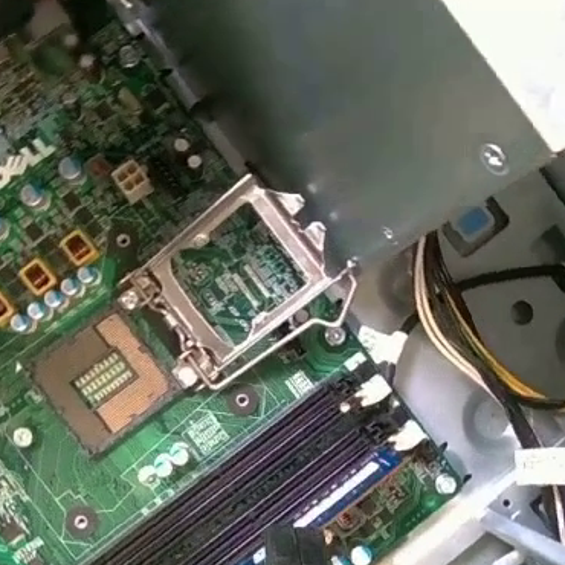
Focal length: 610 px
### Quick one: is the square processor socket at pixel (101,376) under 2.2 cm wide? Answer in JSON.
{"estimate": false}

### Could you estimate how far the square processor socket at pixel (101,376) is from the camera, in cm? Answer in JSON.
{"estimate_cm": 22.4}

